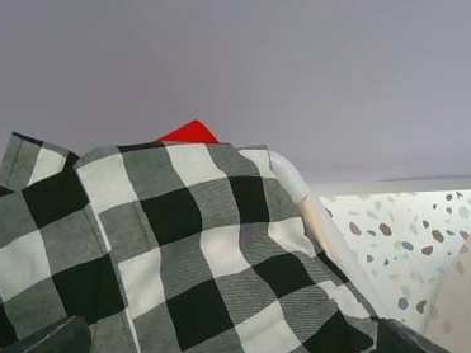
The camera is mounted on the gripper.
Along where the gripper points, the separation between its tips and the checked cloth near (231, 334) is 11 centimetres.
